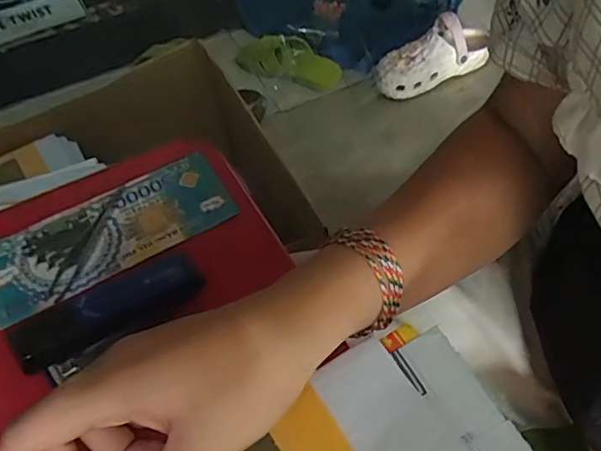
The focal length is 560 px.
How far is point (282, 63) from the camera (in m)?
1.097
